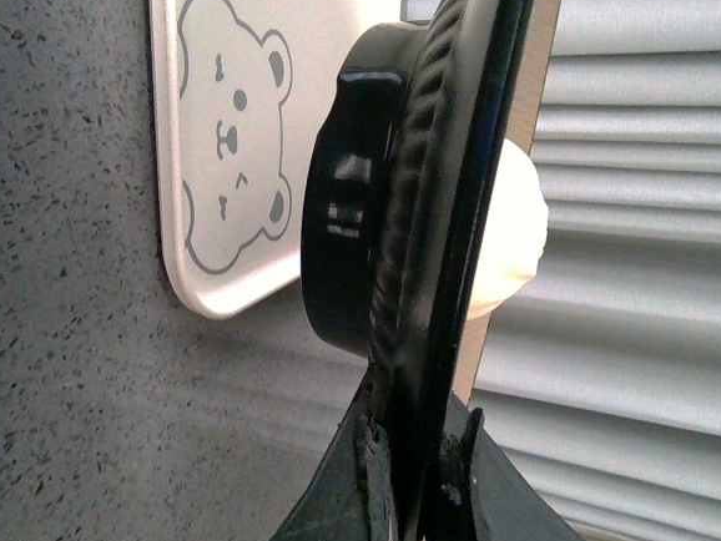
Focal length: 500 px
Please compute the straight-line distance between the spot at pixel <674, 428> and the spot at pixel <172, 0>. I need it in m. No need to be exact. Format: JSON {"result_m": 0.55}
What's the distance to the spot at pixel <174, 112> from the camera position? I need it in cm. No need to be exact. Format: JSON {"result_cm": 16}
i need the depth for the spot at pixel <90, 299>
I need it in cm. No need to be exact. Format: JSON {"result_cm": 15}
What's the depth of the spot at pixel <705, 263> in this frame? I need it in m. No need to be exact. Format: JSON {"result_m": 0.44}
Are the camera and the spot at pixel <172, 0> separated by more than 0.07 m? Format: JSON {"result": true}
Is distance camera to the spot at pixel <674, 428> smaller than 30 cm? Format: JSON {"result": false}
